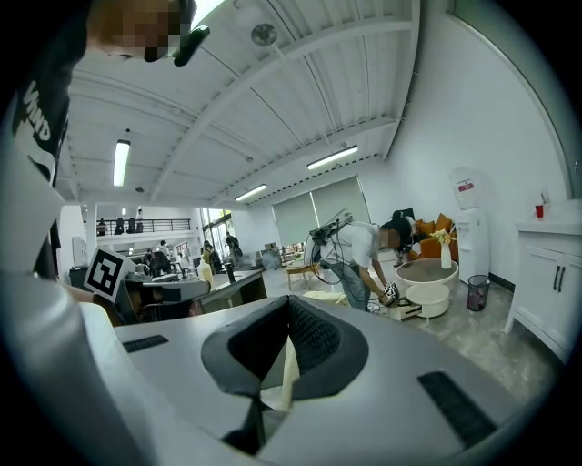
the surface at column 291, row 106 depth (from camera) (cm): 161.9
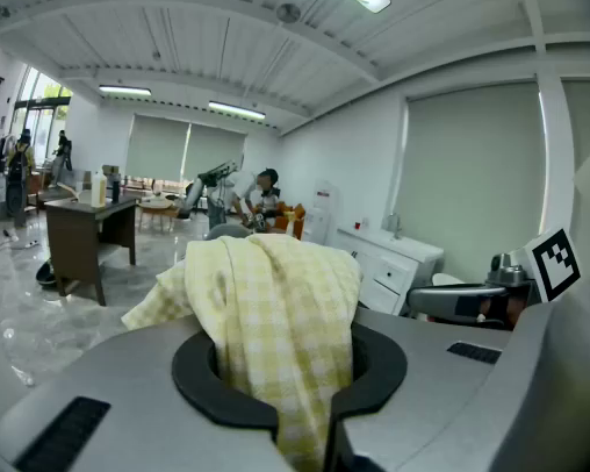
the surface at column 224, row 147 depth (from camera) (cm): 404.8
